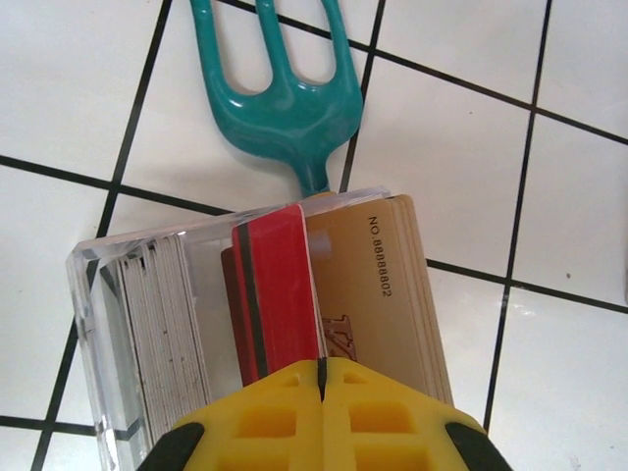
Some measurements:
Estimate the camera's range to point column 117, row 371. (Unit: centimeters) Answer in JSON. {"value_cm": 16.1}
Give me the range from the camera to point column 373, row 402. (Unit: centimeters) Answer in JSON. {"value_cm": 7.1}
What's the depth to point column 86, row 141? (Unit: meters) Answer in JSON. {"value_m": 0.164}
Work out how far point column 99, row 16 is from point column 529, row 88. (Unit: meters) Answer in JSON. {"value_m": 0.223}
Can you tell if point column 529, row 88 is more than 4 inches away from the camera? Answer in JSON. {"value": true}
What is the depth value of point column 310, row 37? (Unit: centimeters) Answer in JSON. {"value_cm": 19.1}
